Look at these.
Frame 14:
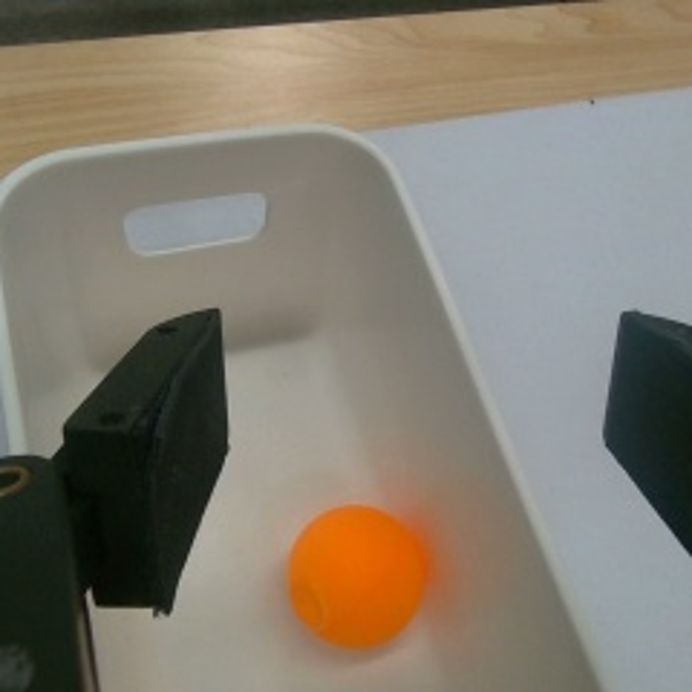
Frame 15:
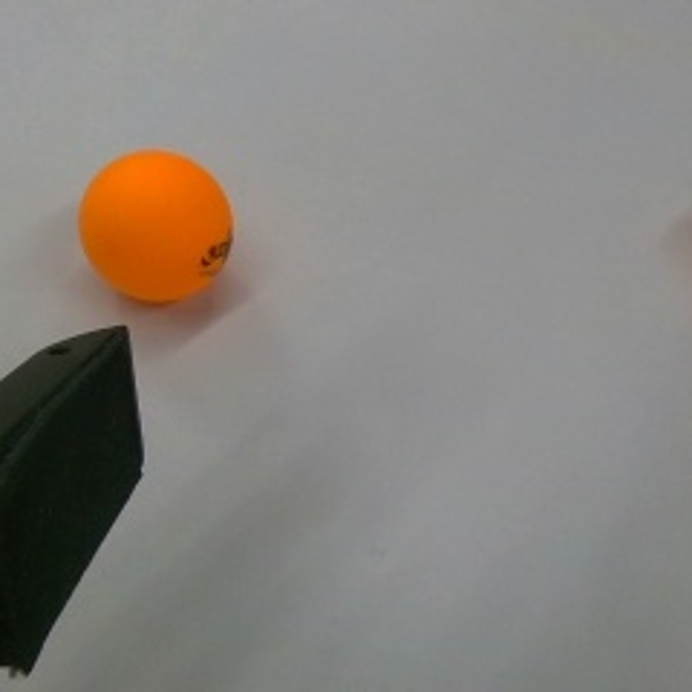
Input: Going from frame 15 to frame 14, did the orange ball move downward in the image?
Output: yes
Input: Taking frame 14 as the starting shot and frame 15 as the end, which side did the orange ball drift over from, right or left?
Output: right
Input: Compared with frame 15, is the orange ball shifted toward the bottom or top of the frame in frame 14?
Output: bottom
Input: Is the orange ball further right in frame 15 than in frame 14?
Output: no
